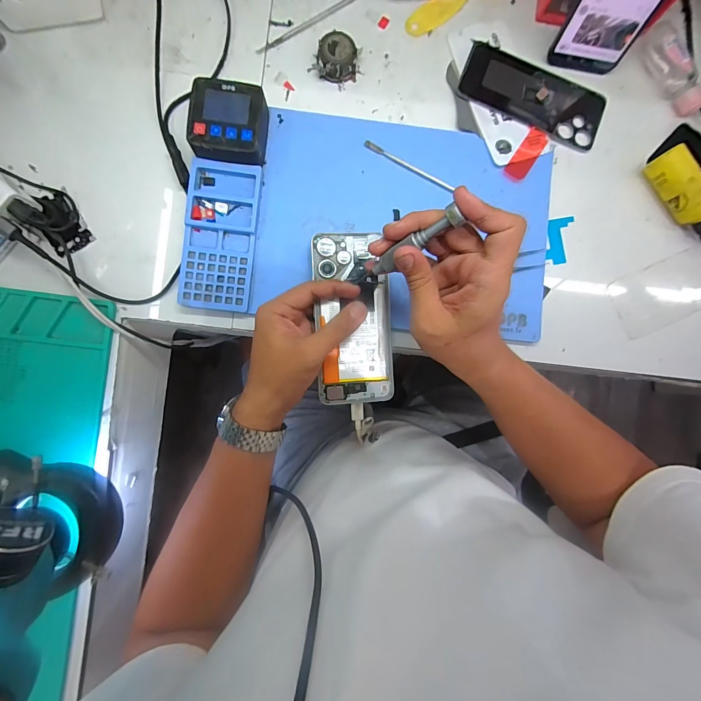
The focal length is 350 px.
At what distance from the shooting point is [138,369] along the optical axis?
1.316 feet

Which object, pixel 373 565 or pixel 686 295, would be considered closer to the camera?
pixel 373 565

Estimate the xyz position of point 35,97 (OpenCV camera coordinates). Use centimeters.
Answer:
(-33.1, -26.6, 36.8)

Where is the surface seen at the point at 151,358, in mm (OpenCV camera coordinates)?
(-242, 10, 424)

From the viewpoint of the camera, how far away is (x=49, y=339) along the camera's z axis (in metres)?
0.36

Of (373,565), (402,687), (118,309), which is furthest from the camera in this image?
(118,309)

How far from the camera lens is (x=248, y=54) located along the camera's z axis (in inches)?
14.82

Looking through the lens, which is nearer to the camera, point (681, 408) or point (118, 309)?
point (118, 309)

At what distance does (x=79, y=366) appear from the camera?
13.99 inches

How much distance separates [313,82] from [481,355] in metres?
0.35

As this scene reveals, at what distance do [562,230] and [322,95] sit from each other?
0.30 metres

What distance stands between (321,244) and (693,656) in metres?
0.36

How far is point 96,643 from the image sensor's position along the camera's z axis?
15.00 inches

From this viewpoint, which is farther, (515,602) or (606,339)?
(606,339)

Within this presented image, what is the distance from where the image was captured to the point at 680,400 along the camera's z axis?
1.10 metres

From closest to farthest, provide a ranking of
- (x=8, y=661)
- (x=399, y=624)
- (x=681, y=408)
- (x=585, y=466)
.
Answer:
(x=8, y=661), (x=399, y=624), (x=585, y=466), (x=681, y=408)

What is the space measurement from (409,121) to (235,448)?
387mm

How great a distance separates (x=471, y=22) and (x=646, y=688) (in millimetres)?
572

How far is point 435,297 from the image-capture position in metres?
0.27

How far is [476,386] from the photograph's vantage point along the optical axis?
312mm

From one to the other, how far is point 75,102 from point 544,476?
0.62 metres

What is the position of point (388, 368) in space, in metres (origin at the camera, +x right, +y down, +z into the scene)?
(0.038, 0.018, 0.352)

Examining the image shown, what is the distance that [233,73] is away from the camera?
37.4 cm
